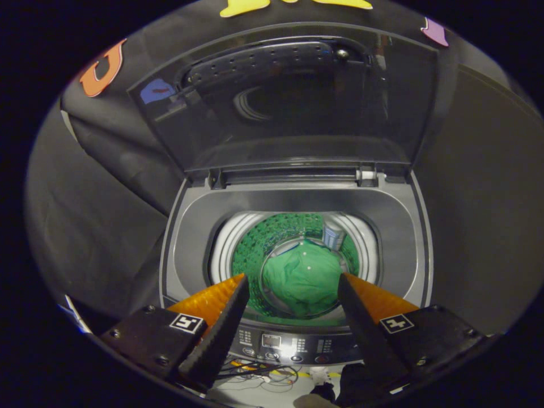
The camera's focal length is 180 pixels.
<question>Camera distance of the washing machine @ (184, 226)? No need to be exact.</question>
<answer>25 cm</answer>
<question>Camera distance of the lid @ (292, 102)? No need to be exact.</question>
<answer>17 cm</answer>
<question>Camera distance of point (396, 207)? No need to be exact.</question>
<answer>19 cm</answer>
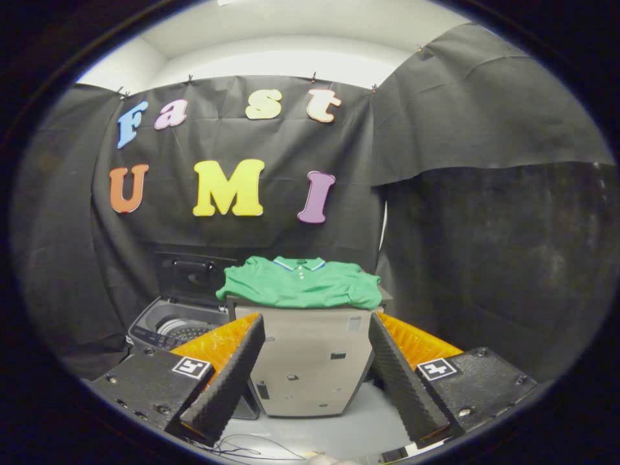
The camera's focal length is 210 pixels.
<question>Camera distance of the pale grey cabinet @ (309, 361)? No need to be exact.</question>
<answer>45 cm</answer>
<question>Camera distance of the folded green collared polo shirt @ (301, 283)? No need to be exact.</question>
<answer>50 cm</answer>
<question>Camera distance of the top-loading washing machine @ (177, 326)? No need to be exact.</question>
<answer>63 cm</answer>
